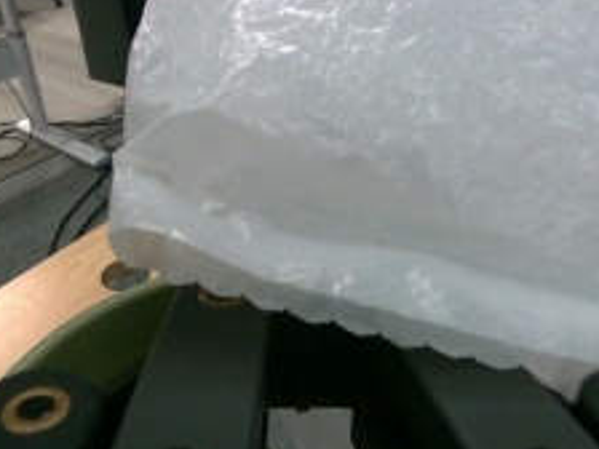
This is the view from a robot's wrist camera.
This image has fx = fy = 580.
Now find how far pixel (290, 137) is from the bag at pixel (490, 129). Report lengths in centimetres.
About 2.5 centimetres.
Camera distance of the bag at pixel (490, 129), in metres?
Somewhere near 0.075 metres.
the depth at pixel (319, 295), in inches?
About 2.8 inches from the camera.
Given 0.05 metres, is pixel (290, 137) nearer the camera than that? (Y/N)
N
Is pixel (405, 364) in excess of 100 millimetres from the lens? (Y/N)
N
